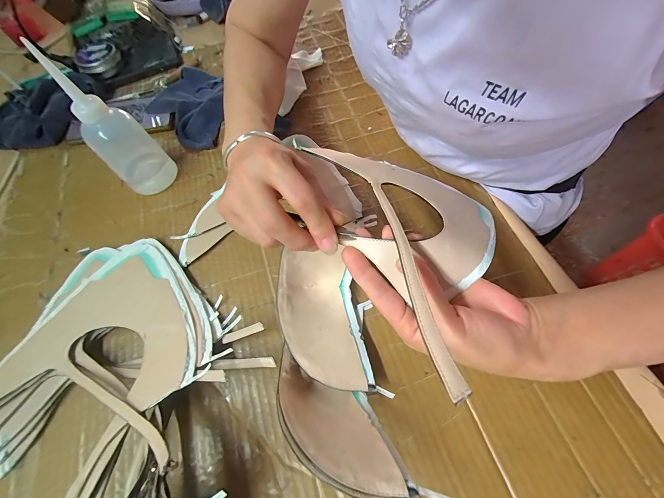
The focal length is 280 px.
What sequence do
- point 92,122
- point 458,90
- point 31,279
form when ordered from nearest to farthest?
point 458,90, point 92,122, point 31,279

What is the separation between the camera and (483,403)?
0.252m

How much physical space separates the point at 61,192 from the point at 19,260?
103 mm

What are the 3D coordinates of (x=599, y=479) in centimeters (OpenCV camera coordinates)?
(21.2, 18.3, 22.3)

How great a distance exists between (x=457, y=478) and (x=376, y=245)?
20.5 centimetres

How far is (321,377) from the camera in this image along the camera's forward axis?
9.57 inches

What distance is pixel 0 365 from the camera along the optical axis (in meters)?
0.269

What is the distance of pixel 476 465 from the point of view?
0.770 feet

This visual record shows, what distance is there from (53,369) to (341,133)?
0.422 metres

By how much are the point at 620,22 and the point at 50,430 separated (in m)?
0.501

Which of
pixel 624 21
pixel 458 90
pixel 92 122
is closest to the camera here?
pixel 624 21

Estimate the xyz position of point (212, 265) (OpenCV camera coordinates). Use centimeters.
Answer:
(-14.0, 1.9, 33.0)

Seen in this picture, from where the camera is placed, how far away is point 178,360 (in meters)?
0.254

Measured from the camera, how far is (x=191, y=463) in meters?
0.248

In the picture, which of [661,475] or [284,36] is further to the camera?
[284,36]

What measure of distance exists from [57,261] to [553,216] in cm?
61.1

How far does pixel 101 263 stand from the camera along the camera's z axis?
32.3 centimetres

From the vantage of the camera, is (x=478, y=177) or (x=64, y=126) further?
(x=64, y=126)

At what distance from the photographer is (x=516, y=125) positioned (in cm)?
20.6

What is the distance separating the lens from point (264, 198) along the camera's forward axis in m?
0.187

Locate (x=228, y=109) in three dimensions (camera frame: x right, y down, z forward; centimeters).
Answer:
(-11.2, -15.0, 30.3)

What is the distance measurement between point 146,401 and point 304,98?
0.435 meters

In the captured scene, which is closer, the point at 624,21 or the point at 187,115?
the point at 624,21
